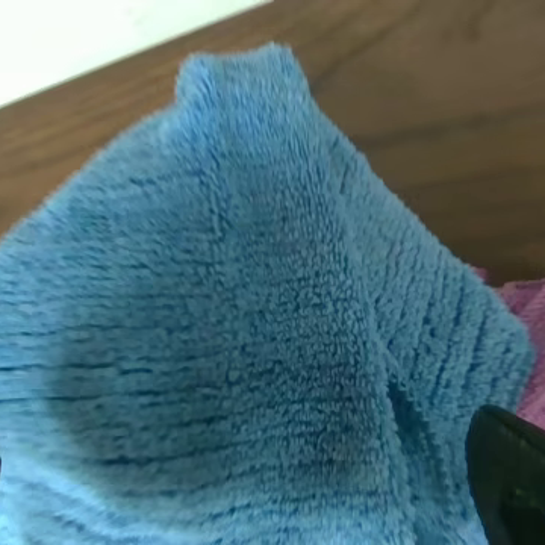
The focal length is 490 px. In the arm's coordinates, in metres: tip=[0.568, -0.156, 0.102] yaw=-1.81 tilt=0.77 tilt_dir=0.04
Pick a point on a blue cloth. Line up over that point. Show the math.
Blue cloth: pixel (227, 347)
Going straight down, the gripper lands at: (245, 446)
Gap right in the image ≈ -0.004 m
Gap up in the image ≈ 0.024 m
Image right, in the arm's axes = (cos(yaw), sin(yaw)) = (cos(-1.81), sin(-1.81)) = (-0.237, -0.972)
Image up, in the arm's axes = (-sin(yaw), cos(yaw)) = (0.972, -0.237)
Move = gap right × image right + gap up × image up = -0.004 × (-0.237, -0.972) + 0.024 × (0.972, -0.237) = (0.024, -0.002) m
Goal = tip + move = (0.568, -0.156) + (0.024, -0.002) = (0.592, -0.158) m
Length of the move = √(0.024² + (-0.002)²) = 0.024 m
Lined up before the move (within 0.02 m)? 0.024 ≥ 0.02, so no
